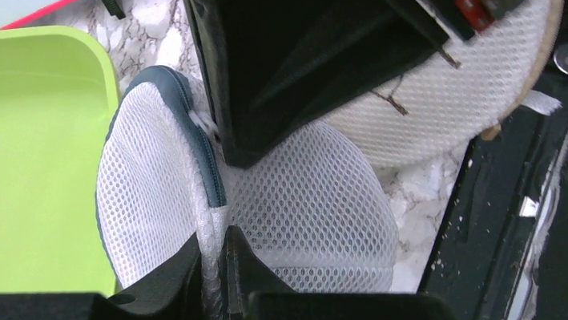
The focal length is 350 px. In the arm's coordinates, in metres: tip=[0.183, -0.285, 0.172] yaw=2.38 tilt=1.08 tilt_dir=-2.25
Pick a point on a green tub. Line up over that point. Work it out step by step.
Green tub: pixel (5, 95)
Going straight down, the gripper lands at: (217, 234)
Gap right in the image: about -0.254 m
Gap up in the image: about 0.158 m
Image right, in the arm's axes = (cos(yaw), sin(yaw)) = (cos(2.38), sin(2.38)) = (-0.724, 0.690)
Image up, in the arm's axes = (-sin(yaw), cos(yaw)) = (-0.690, -0.724)
Move = gap right * image right + gap up * image up = -0.254 * (-0.724, 0.690) + 0.158 * (-0.690, -0.724) = (0.075, -0.290) m
New position = tip + move = (0.183, -0.285) + (0.075, -0.290) = (0.258, -0.575) m
Length of the move = sqrt(0.075^2 + (-0.290)^2) = 0.300 m
Lined up before moving (within 0.02 m)? 0.300 >= 0.02, so no
